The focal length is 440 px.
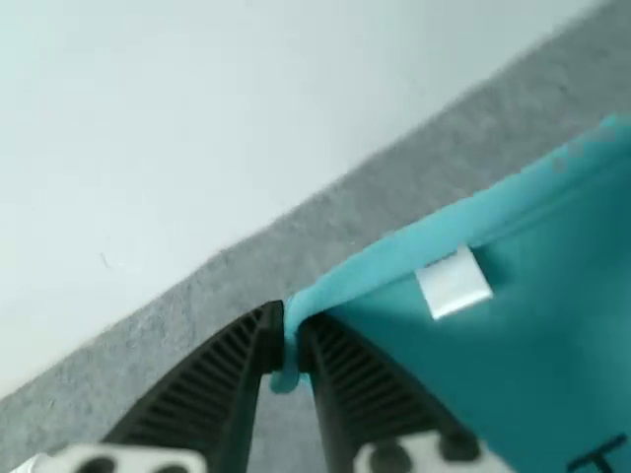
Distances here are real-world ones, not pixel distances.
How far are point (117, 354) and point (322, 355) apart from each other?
263mm

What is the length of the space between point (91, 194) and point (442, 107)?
0.709 ft

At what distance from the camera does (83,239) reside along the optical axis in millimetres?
281

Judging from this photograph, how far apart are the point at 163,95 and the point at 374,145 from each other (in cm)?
12.8

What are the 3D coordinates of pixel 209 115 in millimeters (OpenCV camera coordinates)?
(-58, -67, 246)

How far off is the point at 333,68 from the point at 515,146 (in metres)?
0.106

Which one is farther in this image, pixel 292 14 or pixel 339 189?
pixel 339 189

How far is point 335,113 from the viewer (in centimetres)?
26.4

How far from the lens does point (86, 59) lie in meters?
0.212

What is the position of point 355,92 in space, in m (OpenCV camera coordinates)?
(0.024, -0.085, 0.259)

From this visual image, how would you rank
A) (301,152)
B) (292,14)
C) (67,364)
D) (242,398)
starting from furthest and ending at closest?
(67,364), (301,152), (292,14), (242,398)

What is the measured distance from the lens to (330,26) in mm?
231

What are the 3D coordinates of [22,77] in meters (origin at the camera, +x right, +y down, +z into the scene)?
(-0.139, -0.076, 0.211)

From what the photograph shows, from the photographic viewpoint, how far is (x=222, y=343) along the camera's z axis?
10.9cm

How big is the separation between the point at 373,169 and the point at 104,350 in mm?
238

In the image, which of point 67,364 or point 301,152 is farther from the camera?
point 67,364

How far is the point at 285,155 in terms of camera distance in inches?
10.81

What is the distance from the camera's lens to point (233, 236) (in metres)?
0.308

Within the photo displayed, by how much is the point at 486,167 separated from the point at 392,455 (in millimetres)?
196

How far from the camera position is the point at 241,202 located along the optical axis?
291 mm

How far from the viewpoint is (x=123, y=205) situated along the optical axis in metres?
0.272

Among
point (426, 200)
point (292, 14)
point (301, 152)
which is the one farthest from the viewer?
point (301, 152)

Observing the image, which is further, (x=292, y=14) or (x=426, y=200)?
(x=426, y=200)
